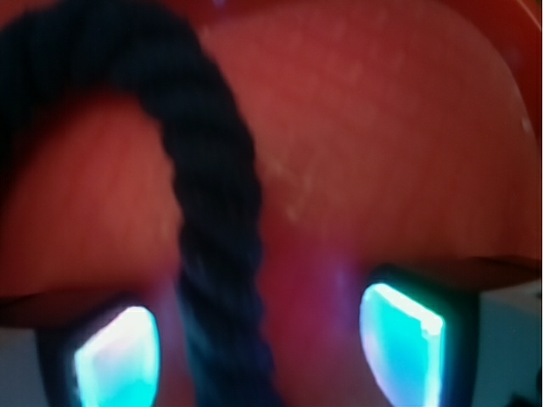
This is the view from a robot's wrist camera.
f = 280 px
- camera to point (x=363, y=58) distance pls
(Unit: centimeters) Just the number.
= 8.1
